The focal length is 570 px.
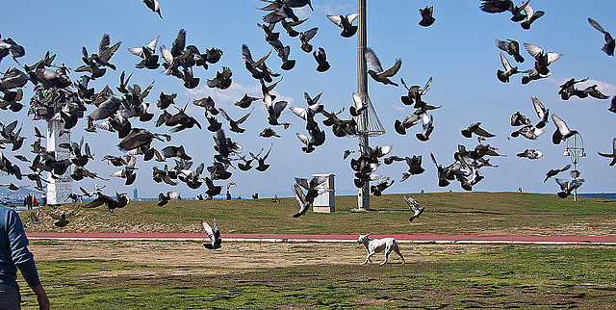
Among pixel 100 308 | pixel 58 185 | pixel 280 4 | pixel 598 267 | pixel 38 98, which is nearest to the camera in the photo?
pixel 280 4

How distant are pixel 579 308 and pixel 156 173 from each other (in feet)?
24.6

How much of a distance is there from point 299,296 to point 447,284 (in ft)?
11.5

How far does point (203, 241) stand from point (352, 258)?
31.6 feet

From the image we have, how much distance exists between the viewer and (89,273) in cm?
1614

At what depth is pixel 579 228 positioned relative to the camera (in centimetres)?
2927

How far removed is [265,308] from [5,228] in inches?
228

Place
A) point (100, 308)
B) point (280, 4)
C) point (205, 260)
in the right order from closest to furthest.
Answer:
point (280, 4) < point (100, 308) < point (205, 260)

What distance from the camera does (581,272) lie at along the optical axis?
47.1ft

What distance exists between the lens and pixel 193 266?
58.5 feet

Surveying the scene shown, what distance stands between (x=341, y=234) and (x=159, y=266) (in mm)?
12981

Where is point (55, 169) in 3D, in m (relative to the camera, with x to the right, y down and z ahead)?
(-3.83, 0.23, 8.60)

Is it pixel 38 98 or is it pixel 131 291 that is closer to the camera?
pixel 38 98

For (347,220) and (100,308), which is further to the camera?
(347,220)

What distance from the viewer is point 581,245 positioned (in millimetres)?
21859

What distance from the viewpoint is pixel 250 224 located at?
34.0 metres

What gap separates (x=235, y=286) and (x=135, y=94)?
6563 millimetres

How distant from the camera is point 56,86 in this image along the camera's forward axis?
8.11m

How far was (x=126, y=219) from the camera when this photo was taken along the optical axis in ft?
116

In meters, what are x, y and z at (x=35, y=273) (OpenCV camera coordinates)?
(-2.64, 1.15, 5.49)

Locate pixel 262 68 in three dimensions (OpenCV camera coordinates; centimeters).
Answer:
(-61, -116, 763)

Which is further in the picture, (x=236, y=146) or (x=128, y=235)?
(x=128, y=235)

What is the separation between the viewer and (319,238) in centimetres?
2686
